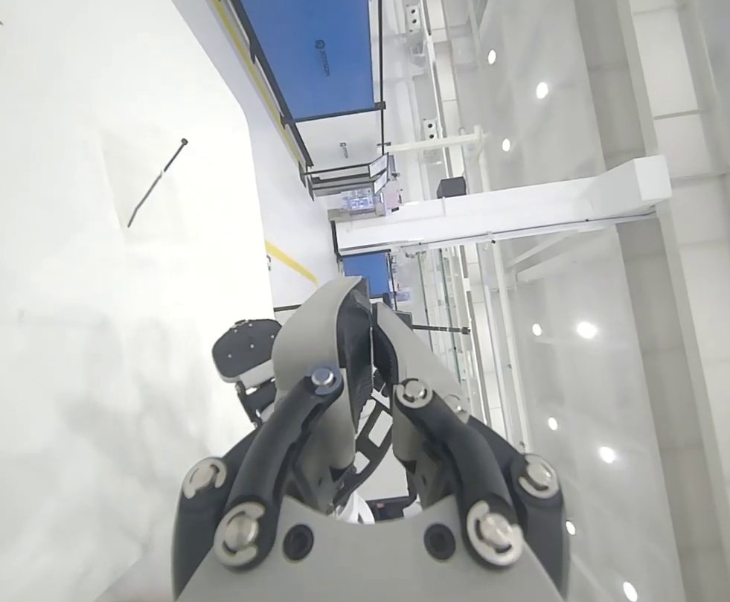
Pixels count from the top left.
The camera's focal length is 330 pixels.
Input: How far from the camera would you say the spot at pixel 605,515 is?
Options: 2ft | 12ft | 7ft | 4ft
Output: 12ft
Input: How far off is the spot at pixel 585,177 from whoever took this picture?
Options: 11ft | 16ft
Output: 11ft
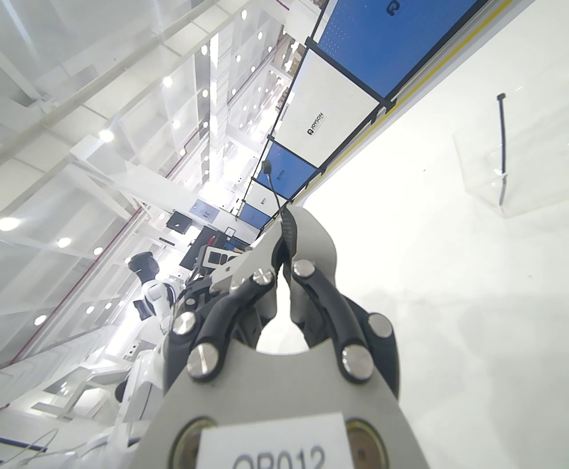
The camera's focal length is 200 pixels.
Input: How far from the camera would you say the spot at pixel 218,161 is?
Options: 34ft | 19ft
Output: 19ft
Input: How far off is the spot at pixel 476,17 from whoever took this picture?
Options: 8ft | 4ft | 17ft
Output: 4ft
